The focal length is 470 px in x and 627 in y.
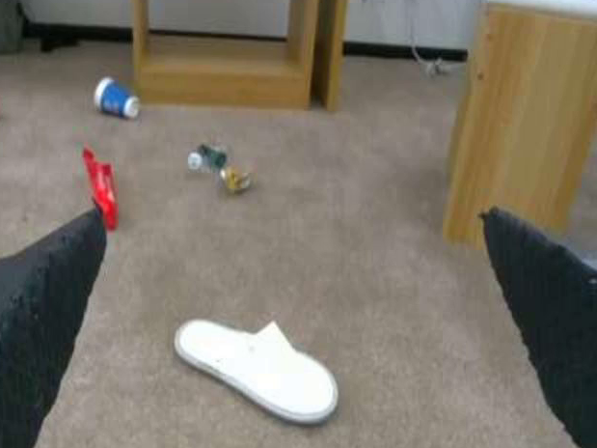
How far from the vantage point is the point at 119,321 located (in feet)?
2.503

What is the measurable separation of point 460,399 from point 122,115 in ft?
3.597

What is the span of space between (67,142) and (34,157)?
10.4 cm

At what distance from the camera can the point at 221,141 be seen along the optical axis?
4.364 feet

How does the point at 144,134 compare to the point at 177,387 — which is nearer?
the point at 177,387

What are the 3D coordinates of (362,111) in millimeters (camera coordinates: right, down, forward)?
(217, -296, 1656)

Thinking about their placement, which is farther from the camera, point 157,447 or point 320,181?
point 320,181

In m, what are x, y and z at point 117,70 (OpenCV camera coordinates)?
(-0.683, -0.434, 1.688)

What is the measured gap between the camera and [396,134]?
5.002 ft

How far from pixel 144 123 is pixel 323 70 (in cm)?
62.0

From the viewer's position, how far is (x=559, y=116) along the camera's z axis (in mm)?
941

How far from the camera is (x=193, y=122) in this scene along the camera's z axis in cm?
141.3

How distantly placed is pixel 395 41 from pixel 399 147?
2.949ft

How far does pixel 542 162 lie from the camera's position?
97.4 cm

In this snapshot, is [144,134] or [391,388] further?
[144,134]

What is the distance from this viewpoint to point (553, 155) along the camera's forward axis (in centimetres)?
96.5

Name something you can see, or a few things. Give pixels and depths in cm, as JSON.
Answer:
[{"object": "white slipper", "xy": [258, 368], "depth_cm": 70.0}]

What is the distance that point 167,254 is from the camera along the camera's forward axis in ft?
2.993
